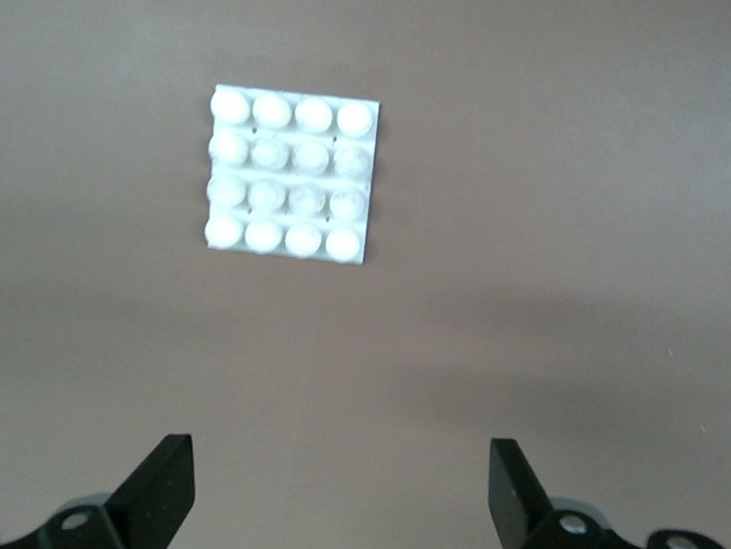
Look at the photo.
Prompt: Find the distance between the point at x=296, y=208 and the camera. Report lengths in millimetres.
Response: 392 mm

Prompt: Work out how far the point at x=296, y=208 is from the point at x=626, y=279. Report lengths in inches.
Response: 10.9 in

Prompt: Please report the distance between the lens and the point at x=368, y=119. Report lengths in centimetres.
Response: 38.3 cm

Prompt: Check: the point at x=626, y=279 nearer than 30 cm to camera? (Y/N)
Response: N

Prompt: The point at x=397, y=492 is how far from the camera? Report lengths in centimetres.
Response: 46.5 cm

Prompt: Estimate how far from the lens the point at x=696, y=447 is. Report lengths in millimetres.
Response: 440 mm

